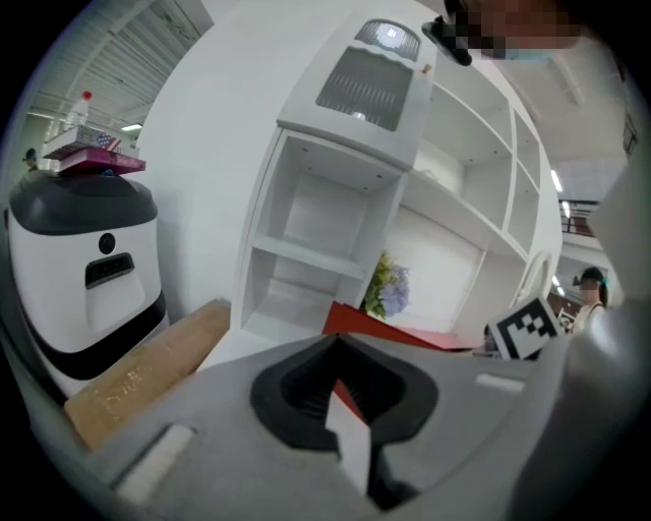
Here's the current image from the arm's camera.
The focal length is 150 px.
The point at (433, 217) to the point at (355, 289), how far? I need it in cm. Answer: ~42.4cm
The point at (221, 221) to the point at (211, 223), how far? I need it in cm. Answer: ~4.9cm
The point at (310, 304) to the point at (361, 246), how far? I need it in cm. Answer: ~29.7cm
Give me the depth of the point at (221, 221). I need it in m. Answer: ~0.495m
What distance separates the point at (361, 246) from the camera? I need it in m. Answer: ~0.435m
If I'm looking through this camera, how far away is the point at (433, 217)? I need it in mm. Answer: ~503mm
